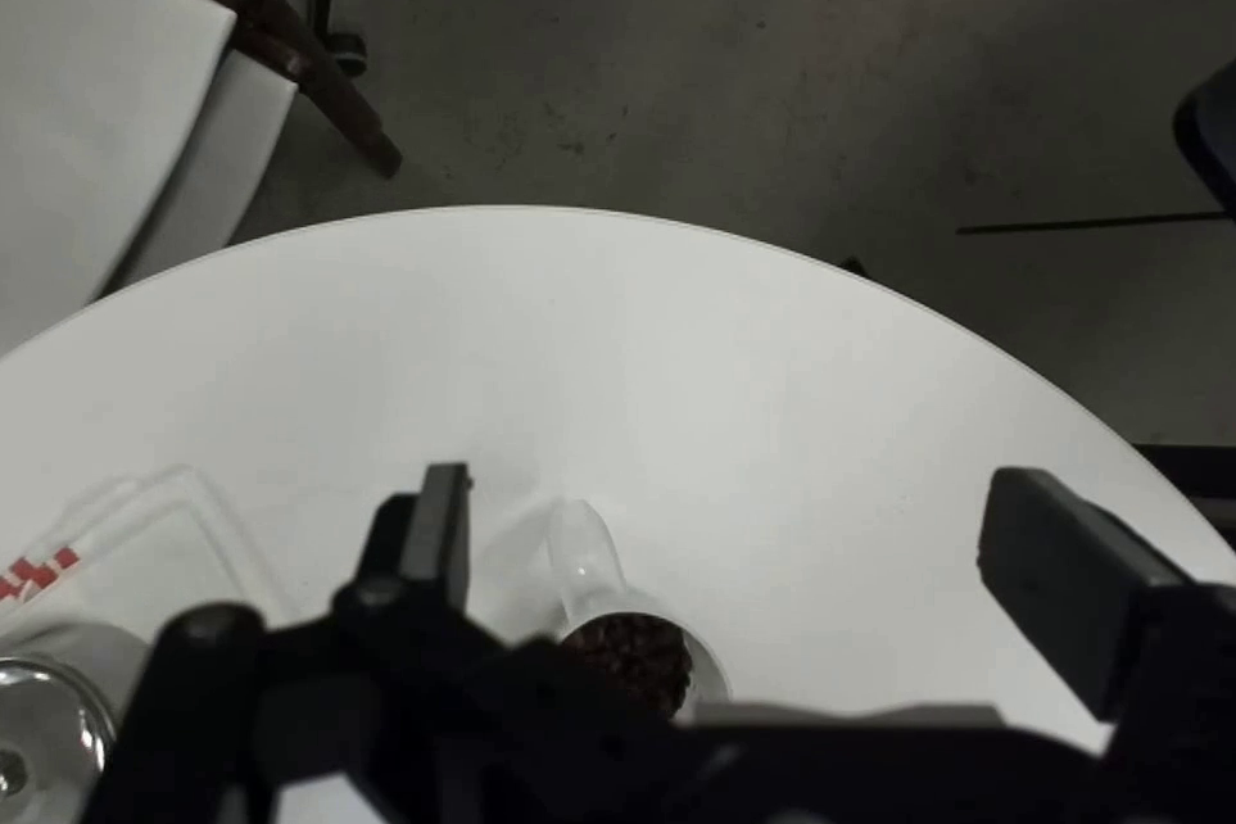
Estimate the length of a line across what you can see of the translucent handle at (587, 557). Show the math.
Real size ≈ 3.2 cm
Endpoints: (552, 569), (614, 549)
Size in pixels = sqrt((614 - 552)^2 + (569 - 549)^2) = 65 px
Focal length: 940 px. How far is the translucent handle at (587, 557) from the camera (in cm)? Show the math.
Distance = focal length * real size / size in pixels = 940 * 3.2 / 65 = 46.3 cm
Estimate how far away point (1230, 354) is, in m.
1.258
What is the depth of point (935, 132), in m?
1.287
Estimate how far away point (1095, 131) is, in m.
1.278
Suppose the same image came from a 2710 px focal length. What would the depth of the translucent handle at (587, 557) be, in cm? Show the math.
Distance = focal length * real size / size in pixels = 2710 * 3.2 / 65 = 133.4 cm
